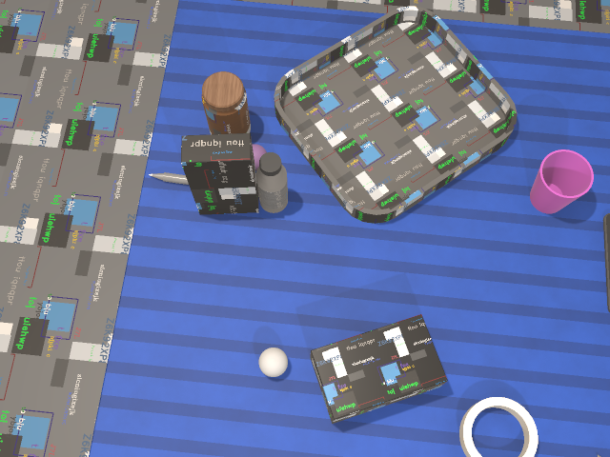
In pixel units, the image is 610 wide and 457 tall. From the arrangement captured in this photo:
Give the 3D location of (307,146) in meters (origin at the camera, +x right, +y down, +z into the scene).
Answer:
(0.004, -0.124, 1.092)

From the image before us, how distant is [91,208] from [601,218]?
1307 mm

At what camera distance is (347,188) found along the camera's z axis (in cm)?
110.4

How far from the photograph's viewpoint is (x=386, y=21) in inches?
46.42

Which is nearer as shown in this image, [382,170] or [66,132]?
[382,170]

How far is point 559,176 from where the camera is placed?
1.085 metres

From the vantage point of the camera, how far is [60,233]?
1.900 metres

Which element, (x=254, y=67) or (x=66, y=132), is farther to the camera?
(x=66, y=132)

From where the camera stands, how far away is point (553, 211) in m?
1.083

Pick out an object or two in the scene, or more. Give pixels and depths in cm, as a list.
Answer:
- ball (273, 362): 97.6 cm
- cup (560, 179): 108.9 cm

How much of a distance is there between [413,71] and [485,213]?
0.263 m

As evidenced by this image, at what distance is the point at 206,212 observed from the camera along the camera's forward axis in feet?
3.555

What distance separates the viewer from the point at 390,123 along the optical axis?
1143 mm

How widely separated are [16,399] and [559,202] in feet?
4.437

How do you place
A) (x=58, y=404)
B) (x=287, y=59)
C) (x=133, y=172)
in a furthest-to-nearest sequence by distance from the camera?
(x=133, y=172), (x=58, y=404), (x=287, y=59)

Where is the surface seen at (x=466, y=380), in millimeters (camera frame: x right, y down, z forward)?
(223, 210, 1007)

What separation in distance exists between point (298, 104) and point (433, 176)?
24.1cm

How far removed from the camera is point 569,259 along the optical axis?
106.9 cm
